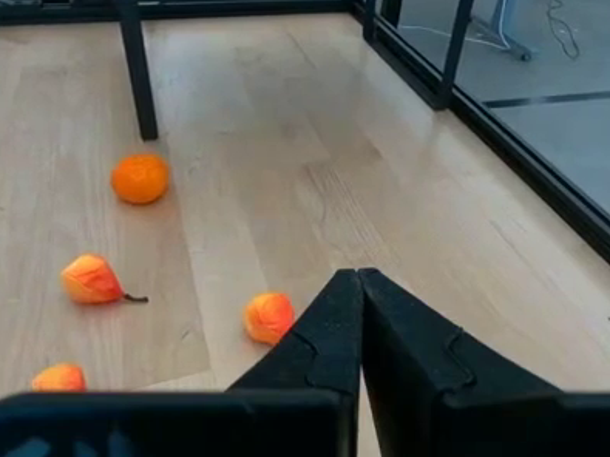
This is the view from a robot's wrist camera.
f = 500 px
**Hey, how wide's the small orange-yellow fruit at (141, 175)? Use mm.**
Close to 41 millimetres.

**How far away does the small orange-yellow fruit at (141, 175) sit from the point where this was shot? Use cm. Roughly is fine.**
Depth: 38 centimetres.

